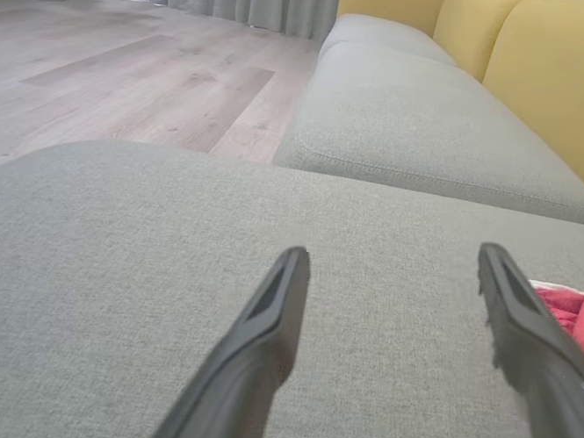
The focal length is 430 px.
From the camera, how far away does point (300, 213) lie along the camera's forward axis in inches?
15.39

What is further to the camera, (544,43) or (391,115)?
(544,43)

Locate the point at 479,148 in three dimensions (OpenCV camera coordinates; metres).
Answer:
(0.317, -0.121, 0.688)

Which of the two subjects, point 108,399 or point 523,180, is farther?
point 523,180

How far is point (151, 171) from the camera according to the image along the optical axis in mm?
443

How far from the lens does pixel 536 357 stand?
0.07 m

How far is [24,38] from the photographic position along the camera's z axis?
216.1cm

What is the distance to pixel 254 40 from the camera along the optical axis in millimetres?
3117

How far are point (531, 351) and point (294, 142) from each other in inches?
25.41

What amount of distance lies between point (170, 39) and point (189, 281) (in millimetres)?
2659

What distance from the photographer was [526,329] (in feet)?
0.22

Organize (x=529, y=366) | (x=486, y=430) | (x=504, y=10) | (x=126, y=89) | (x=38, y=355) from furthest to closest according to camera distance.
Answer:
1. (x=126, y=89)
2. (x=504, y=10)
3. (x=38, y=355)
4. (x=486, y=430)
5. (x=529, y=366)

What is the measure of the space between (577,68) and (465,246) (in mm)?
797

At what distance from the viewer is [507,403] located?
22.8 centimetres

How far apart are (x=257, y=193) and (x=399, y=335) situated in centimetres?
20.8

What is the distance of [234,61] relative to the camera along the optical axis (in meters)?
2.45

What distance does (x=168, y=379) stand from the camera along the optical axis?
237 mm

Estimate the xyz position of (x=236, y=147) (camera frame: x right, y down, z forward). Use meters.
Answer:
(-0.171, -0.231, 1.456)

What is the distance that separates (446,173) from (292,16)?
337.0 centimetres

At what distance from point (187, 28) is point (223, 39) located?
0.978 ft

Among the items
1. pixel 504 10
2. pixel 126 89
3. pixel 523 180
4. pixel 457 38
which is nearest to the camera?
pixel 523 180

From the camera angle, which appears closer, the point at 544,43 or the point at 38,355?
the point at 38,355

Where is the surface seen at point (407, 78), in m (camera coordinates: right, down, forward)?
(0.282, -0.351, 1.036)
